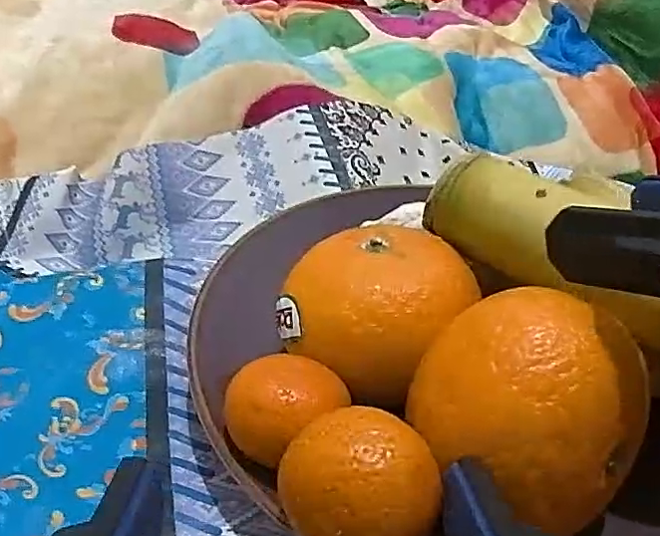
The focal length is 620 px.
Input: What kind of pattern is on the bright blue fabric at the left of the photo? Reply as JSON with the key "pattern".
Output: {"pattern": "orange and white paisley-like swirls"}
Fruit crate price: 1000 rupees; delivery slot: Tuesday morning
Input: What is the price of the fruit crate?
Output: The fruit crate costs 1000 rupees.
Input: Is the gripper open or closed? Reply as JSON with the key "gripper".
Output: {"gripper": "open"}
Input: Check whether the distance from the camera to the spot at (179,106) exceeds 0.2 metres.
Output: Yep
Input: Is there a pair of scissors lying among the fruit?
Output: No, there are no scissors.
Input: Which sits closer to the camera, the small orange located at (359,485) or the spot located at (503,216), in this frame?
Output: The small orange sits closer.
